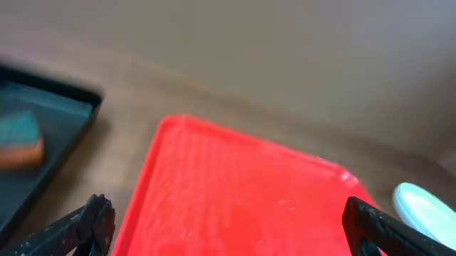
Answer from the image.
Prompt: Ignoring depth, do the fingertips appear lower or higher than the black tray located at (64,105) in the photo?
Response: lower

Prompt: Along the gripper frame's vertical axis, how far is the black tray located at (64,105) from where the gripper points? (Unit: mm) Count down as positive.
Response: 41

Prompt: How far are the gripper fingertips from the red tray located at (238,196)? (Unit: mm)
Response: 239

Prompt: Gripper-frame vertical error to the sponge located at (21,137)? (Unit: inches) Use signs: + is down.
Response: 1.4

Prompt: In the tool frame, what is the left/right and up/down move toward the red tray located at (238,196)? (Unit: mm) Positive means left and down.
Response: [-15, 157]

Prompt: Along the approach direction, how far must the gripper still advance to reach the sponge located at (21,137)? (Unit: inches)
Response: 5.1

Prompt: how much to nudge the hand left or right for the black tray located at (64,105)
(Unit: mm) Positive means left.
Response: 232

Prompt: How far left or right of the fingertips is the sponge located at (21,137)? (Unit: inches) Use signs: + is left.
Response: 8.1

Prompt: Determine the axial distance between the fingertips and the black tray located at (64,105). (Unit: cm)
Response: 23.4

